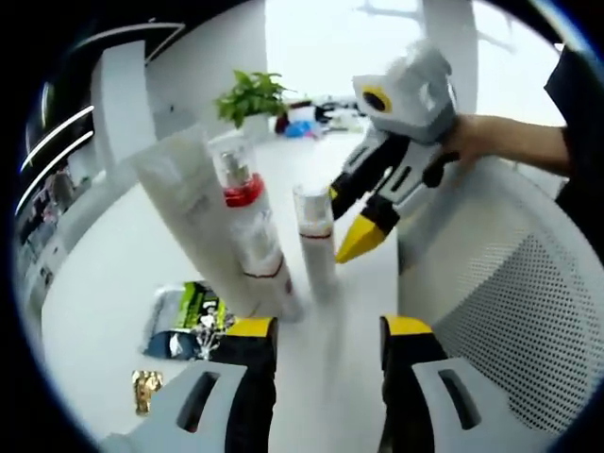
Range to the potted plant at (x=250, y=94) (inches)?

27.5 in

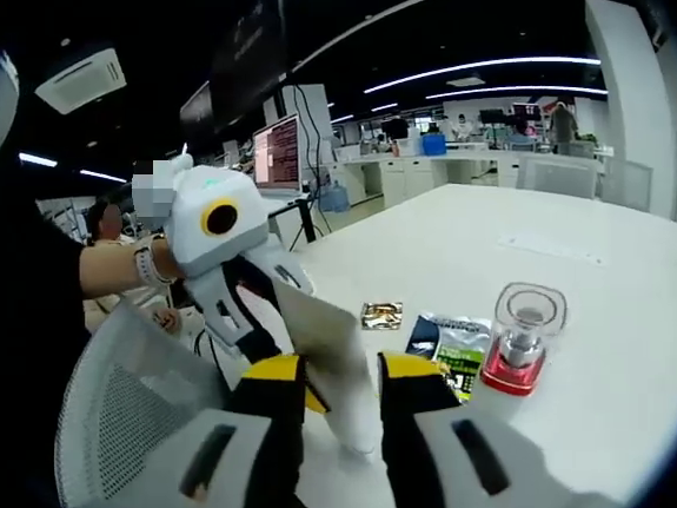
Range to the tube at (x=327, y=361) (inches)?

4.3 in

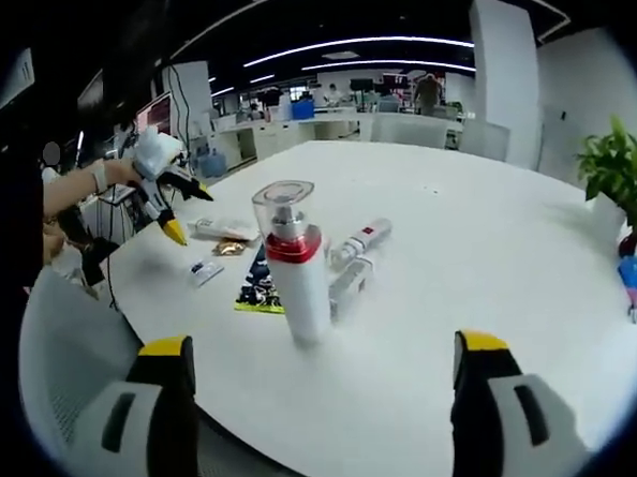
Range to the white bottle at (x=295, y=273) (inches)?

6.4 in

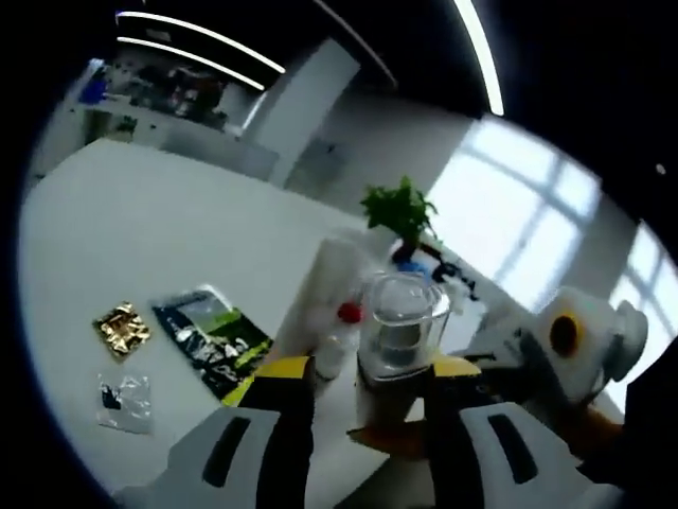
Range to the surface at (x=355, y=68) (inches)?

83.7 in

